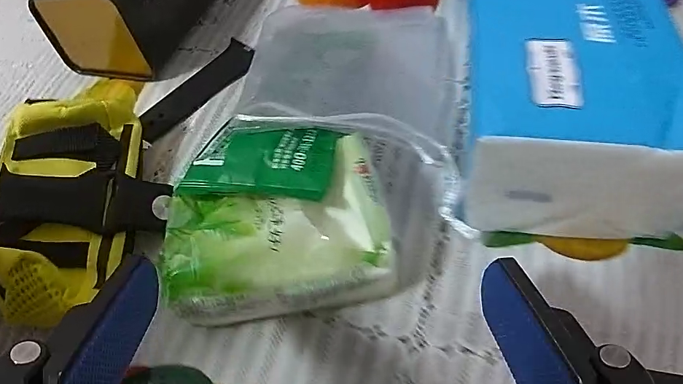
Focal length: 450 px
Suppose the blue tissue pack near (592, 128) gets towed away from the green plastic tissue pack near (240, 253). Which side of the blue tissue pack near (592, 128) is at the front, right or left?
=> Right
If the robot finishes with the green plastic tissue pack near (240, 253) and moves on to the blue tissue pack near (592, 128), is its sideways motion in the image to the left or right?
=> Right
